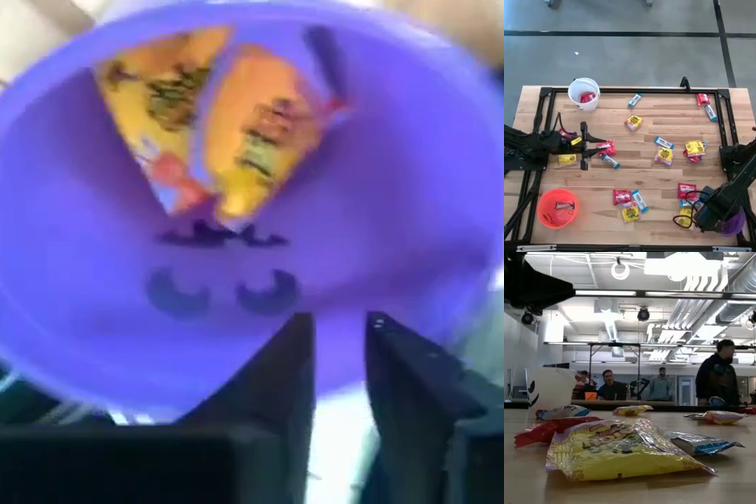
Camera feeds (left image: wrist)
left or right for the cup at [56, 280] Answer: Left.
Is the cup at [56, 280] beyond where the jaws end up after a 0.05 m advance along their pointing direction? Return a boolean. Answer: False
